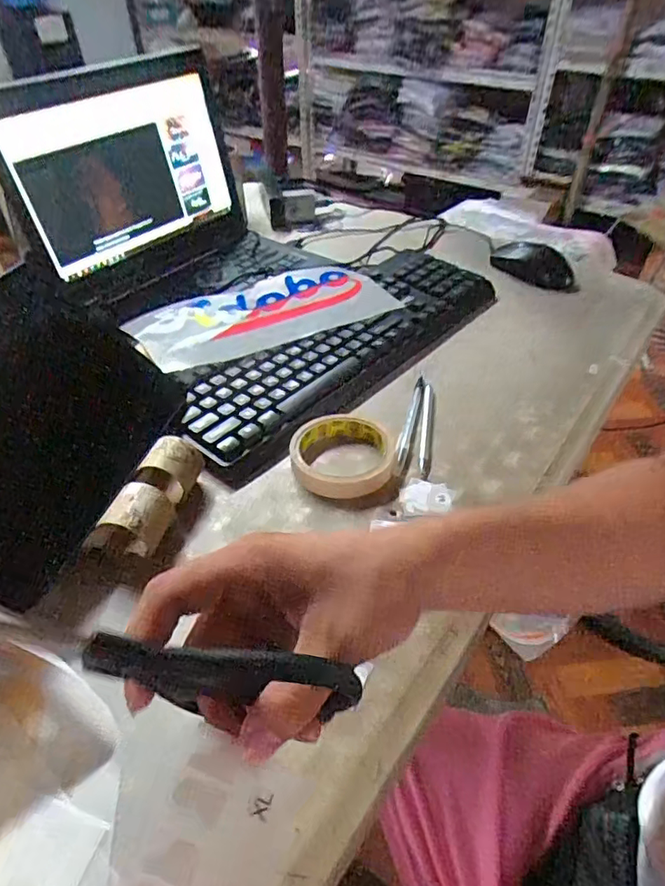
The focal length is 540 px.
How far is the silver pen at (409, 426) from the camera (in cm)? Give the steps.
Opposite edges: (420, 375), (400, 476)
Real size parallel to the image plane ≈ 10.0 cm
Apparent size = √((420 − 400)² + (476 − 375)²) = 103 px
Distance from the camera = focal length × real size / apparent size = 540 × 10.0 / 103 = 52.4 cm
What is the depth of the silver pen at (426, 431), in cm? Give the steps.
Opposite edges: (430, 384), (423, 480)
Real size parallel to the image plane ≈ 9.3 cm
Apparent size = √((430 − 423)² + (480 − 384)²) = 96 px
Distance from the camera = focal length × real size / apparent size = 540 × 9.3 / 96 = 52.3 cm
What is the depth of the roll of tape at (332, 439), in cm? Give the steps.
Opposite edges: (289, 457), (395, 457)
Real size parallel to the image plane ≈ 9.6 cm
Apparent size = 395 − 289 = 106 px
Distance from the camera = focal length × real size / apparent size = 540 × 9.6 / 106 = 48.9 cm
